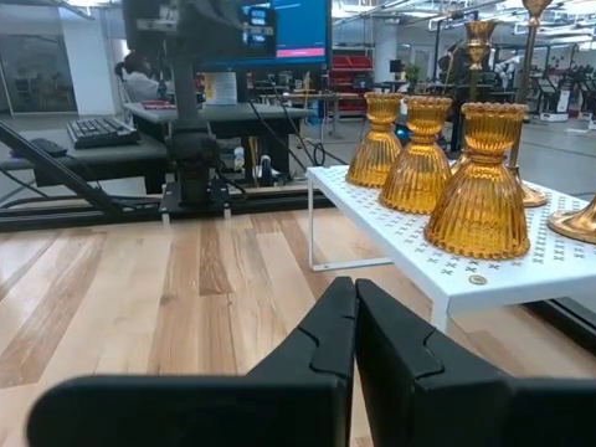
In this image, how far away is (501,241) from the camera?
244 millimetres

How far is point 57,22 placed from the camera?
146.78 inches

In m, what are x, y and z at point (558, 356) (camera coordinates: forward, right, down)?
(0.362, 0.243, 0.125)

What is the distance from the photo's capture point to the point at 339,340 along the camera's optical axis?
6.9 cm

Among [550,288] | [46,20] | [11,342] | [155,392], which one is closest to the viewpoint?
[155,392]

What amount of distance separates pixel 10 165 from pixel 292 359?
0.900 m

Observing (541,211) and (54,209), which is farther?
(54,209)

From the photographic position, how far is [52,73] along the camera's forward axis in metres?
3.859

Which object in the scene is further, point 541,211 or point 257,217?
point 257,217

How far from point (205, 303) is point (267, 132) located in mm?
801

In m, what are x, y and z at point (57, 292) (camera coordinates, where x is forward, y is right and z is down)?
(0.492, -0.286, 0.082)

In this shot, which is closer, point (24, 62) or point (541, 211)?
point (541, 211)

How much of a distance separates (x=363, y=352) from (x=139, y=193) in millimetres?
1008

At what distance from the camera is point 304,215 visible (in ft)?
2.457

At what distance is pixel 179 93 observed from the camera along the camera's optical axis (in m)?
0.674

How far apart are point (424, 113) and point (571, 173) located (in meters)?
4.336

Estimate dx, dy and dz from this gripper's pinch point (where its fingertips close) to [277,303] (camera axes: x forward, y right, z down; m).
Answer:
(0.353, -0.038, 0.072)

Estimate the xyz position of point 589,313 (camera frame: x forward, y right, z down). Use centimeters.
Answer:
(40.4, 30.5, 9.4)

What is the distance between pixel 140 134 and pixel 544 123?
4.857 m

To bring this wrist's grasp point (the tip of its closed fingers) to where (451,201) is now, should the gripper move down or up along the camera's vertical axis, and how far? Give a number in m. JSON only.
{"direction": "up", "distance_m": 0.033}

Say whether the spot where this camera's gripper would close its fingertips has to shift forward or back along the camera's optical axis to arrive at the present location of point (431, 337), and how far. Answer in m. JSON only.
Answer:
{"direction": "back", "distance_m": 0.039}

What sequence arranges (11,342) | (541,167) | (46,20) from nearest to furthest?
(11,342)
(46,20)
(541,167)

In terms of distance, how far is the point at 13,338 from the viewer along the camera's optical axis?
0.407 meters

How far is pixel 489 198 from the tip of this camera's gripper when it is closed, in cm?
17.9

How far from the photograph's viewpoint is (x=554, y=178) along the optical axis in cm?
362.4

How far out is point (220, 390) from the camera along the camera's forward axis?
1.38 inches

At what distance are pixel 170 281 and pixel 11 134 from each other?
1.244 ft
